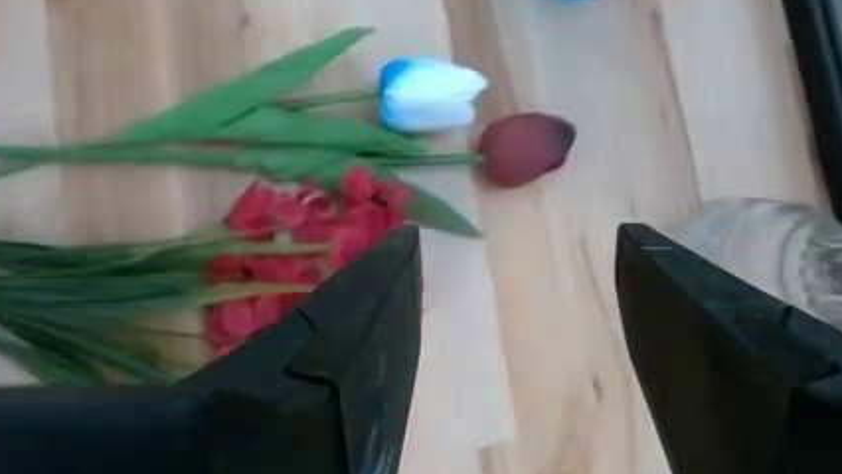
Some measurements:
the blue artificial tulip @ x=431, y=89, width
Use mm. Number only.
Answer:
43
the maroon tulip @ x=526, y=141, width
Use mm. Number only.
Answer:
30
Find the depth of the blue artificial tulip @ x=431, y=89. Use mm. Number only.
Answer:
275
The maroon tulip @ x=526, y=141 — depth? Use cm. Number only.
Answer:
29.7
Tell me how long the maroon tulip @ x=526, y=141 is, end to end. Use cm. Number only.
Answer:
4.8
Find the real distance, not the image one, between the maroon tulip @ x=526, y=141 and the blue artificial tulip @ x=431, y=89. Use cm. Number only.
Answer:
5.3
